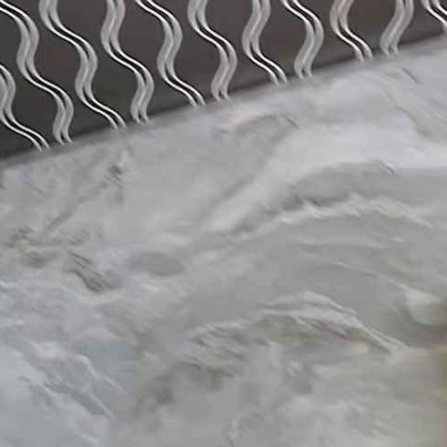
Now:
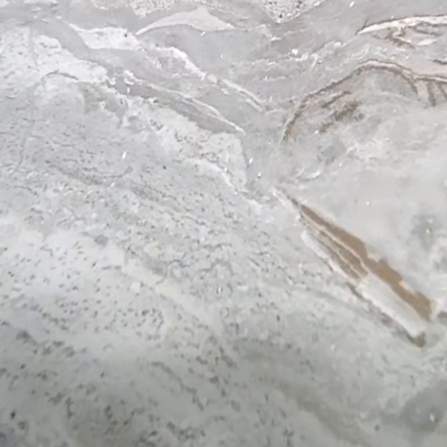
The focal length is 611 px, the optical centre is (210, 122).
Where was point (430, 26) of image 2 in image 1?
[220, 330]
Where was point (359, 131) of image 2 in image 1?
[169, 410]
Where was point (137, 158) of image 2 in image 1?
[55, 436]
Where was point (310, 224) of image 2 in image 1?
out of view
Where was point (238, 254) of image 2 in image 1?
out of view
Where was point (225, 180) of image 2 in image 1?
out of view
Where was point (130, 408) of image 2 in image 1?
out of view
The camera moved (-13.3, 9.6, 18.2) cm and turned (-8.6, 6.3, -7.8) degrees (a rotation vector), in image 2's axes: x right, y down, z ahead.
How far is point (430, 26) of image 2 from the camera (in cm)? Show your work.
Match in image 1: (220, 330)
Lens distortion: small, but non-square pixels can throw off triangulation
Estimated depth ≈ 22.9 cm
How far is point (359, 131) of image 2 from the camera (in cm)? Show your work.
Match in image 1: (169, 410)
Lens distortion: small, but non-square pixels can throw off triangulation
Estimated depth ≈ 20.2 cm
